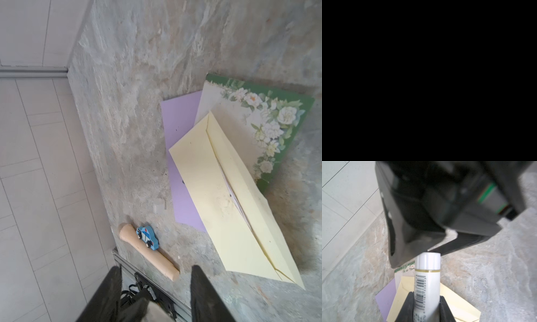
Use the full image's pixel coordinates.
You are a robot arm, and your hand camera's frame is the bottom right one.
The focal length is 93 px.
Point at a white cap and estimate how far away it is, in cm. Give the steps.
Location: (427, 262)
Edge pixels: (414, 260), (440, 261)
Span in pixels = √((440 − 414)² + (261 − 260)²) = 26 px
True span ≈ 2.3 cm
Depth = focal length × true span ÷ span in pixels = 93 × 2.3 ÷ 26 = 8.2 cm
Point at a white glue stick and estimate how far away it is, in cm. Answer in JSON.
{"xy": [426, 285], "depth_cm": 7.6}
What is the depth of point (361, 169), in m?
0.38
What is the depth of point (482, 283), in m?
0.24
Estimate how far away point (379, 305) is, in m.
0.30
